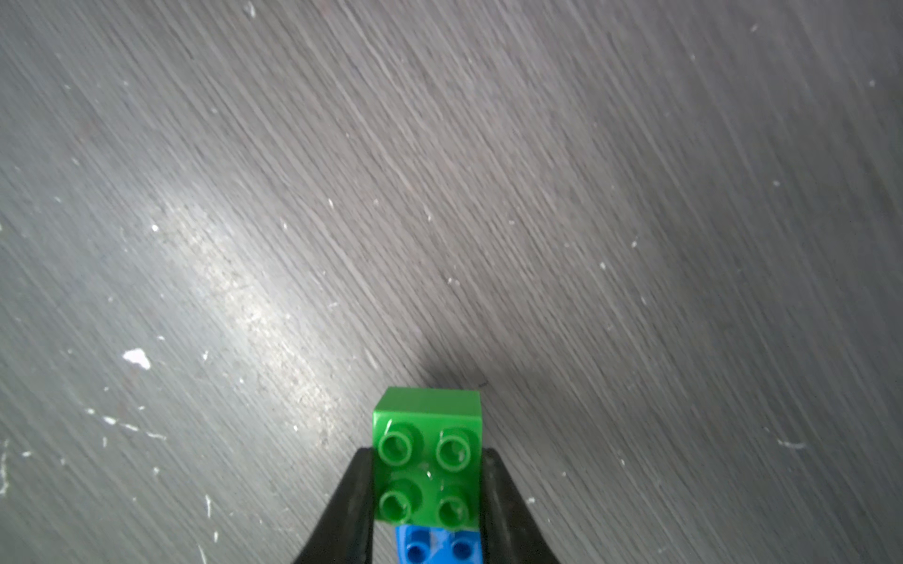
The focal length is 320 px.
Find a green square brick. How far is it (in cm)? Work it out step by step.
Location: (428, 424)
Opposite edges: (376, 457), (480, 461)
Apparent size = sqrt((480 - 376)**2 + (461 - 457)**2) = 104 px
Actual size ~ 2.9 cm
Distance from the camera = focal length * actual size / apparent size = 320 * 2.9 / 104 = 8.9 cm
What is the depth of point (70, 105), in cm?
11.8
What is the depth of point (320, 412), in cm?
13.1
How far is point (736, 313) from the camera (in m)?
0.127
